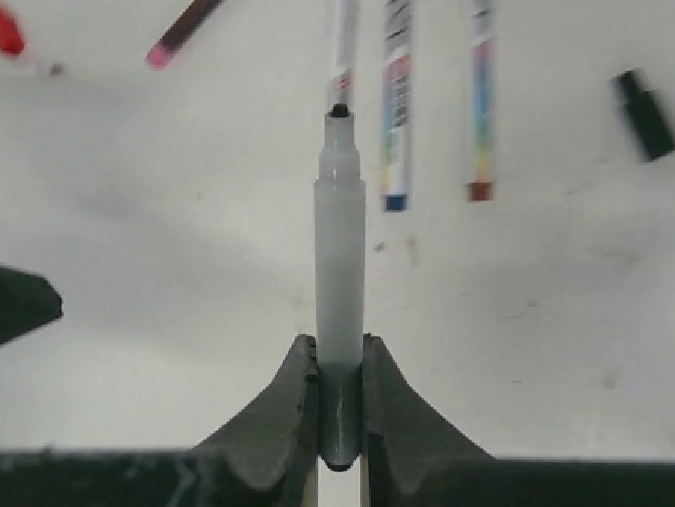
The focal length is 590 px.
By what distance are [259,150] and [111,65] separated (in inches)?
4.68

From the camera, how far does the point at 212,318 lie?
1.063 ft

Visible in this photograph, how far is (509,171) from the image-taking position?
0.24m

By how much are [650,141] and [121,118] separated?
278mm

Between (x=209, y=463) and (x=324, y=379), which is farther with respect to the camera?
(x=324, y=379)

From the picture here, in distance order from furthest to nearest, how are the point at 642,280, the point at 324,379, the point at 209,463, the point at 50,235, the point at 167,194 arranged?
the point at 50,235 → the point at 167,194 → the point at 642,280 → the point at 324,379 → the point at 209,463

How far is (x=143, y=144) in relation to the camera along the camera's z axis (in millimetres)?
341

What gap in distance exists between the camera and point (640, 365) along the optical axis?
223mm

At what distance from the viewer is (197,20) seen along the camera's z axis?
31.2cm

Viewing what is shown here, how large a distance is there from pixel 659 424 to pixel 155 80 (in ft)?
0.99

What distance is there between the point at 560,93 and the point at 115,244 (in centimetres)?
26.1

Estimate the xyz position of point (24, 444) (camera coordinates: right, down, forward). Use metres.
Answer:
(-0.222, 0.136, 0.414)

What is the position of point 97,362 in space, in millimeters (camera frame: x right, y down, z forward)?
(-152, 69, 371)

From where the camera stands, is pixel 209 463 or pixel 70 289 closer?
pixel 209 463

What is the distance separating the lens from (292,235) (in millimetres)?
296

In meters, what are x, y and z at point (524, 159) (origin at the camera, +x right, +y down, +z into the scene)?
(0.076, -0.038, 0.241)

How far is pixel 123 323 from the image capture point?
358 mm

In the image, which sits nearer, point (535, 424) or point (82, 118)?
point (535, 424)

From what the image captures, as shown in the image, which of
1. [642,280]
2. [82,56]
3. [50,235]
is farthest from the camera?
[50,235]

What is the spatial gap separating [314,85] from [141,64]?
11.5 cm

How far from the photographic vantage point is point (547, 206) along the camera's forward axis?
0.779ft

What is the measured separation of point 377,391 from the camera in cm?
10.3
